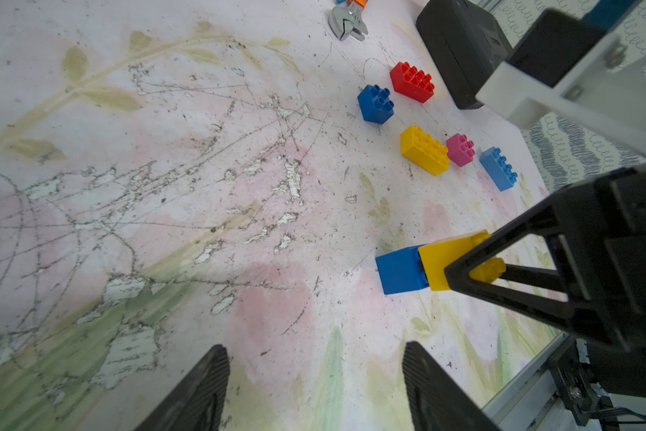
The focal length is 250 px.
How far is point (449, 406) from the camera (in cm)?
6.5
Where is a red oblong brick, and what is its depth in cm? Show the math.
Pixel: (411, 81)
Opposite edges: (390, 72), (433, 92)
Size in the image = sqrt((433 - 390)**2 + (92 - 72)**2) = 47 px
True size ~ 7.0 cm
Distance from the camera = focal length * true size / size in the image = 250 * 7.0 / 47 = 37.2 cm
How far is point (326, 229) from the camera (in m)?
0.212
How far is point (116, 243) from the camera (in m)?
0.137
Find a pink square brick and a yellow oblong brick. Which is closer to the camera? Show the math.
Pink square brick: at (461, 149), depth ~ 35.4 cm
Yellow oblong brick: at (424, 150), depth ~ 29.9 cm
Compare the depths: 29.9 < 35.4
Closer: yellow oblong brick
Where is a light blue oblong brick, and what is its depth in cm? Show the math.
Pixel: (499, 168)
Opposite edges: (486, 150), (511, 187)
Size in the image = sqrt((511 - 486)**2 + (187 - 150)**2) = 45 px
True size ~ 7.1 cm
Distance from the camera = focal length * true size / size in the image = 250 * 7.1 / 45 = 39.4 cm
